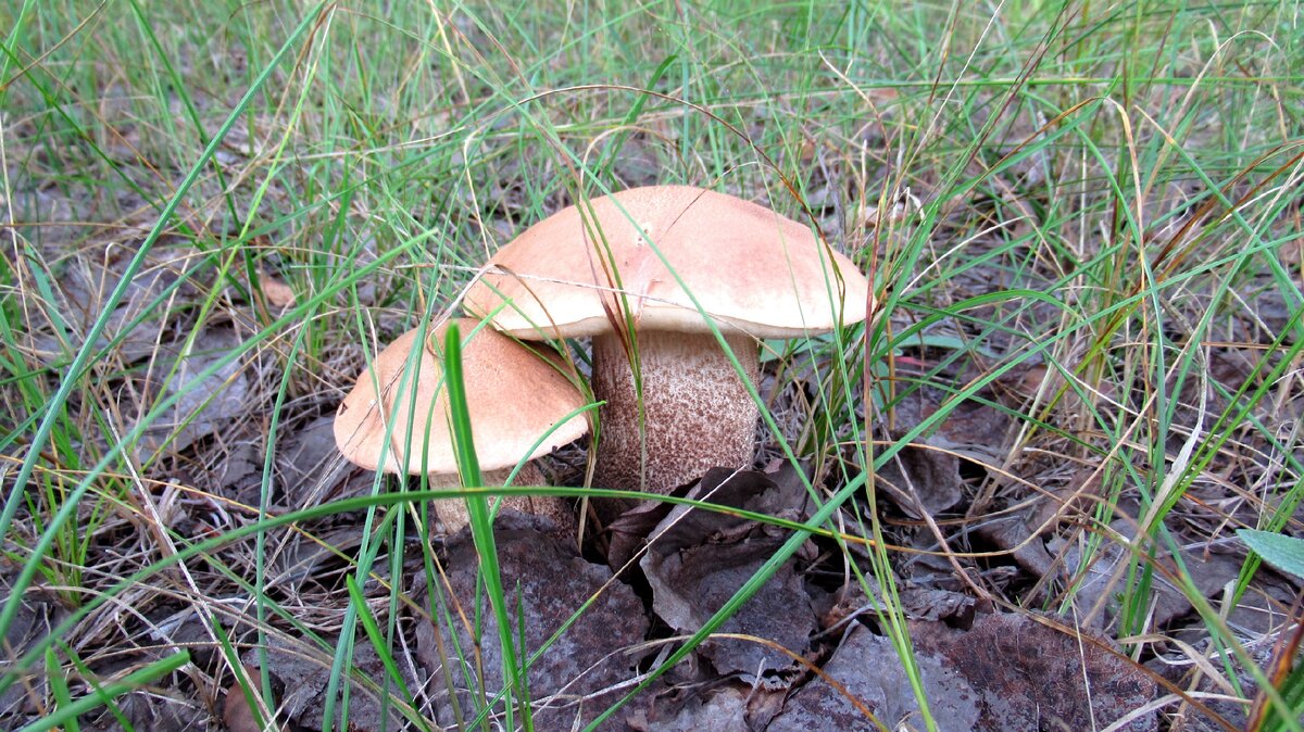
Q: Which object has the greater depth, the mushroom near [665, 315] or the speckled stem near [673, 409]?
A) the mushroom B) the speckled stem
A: B)
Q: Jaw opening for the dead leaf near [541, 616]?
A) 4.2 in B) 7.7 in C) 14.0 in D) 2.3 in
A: D)
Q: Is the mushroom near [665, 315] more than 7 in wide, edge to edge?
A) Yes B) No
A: B)
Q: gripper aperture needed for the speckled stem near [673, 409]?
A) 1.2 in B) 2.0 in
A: B)
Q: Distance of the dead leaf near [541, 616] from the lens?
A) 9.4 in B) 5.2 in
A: A)
